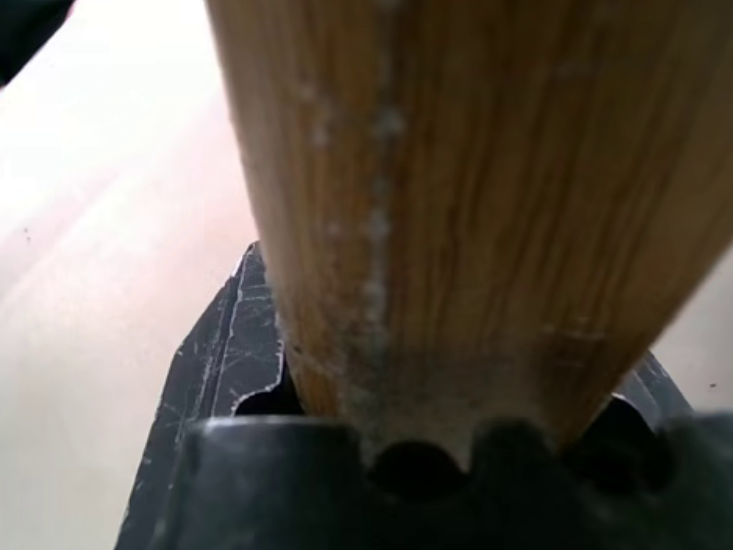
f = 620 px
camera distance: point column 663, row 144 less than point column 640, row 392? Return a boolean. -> true
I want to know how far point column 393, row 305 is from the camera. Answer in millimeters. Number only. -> 65
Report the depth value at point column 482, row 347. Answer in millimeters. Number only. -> 69
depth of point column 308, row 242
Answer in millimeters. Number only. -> 62
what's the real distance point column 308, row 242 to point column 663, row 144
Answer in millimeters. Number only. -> 33
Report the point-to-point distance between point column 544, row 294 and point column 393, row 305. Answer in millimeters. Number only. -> 15
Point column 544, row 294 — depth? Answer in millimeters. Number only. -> 63
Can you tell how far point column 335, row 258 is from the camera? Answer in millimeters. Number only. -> 61
